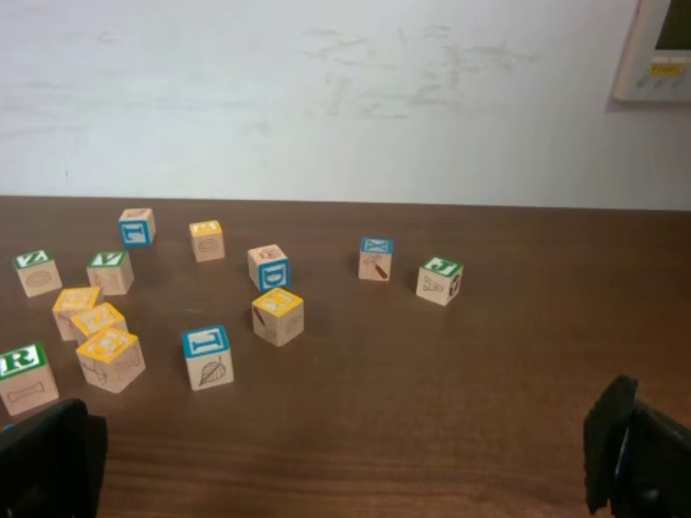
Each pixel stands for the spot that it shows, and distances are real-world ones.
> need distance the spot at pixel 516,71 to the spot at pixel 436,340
354 mm
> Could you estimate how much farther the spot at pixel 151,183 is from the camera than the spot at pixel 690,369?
242 mm
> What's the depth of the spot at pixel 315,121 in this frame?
577 mm
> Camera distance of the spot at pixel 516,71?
553 mm
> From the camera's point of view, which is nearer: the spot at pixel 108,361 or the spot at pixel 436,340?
The spot at pixel 108,361
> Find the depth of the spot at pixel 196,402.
318 mm
